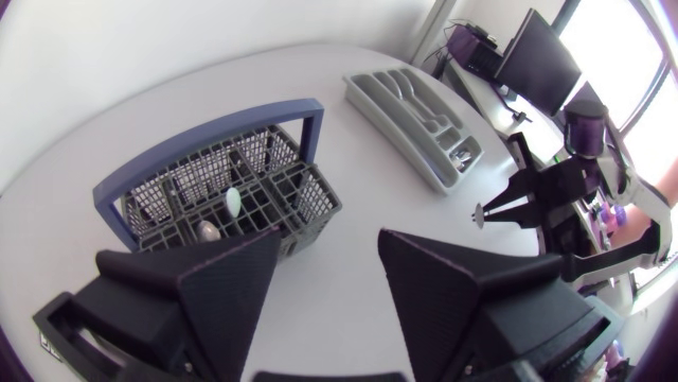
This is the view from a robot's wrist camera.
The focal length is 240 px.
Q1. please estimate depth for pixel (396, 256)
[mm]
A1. 83 mm

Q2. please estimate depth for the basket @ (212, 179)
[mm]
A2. 252 mm

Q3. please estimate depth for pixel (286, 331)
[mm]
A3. 265 mm

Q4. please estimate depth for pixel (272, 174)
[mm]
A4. 257 mm

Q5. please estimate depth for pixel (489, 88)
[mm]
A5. 1080 mm

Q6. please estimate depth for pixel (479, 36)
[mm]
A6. 955 mm

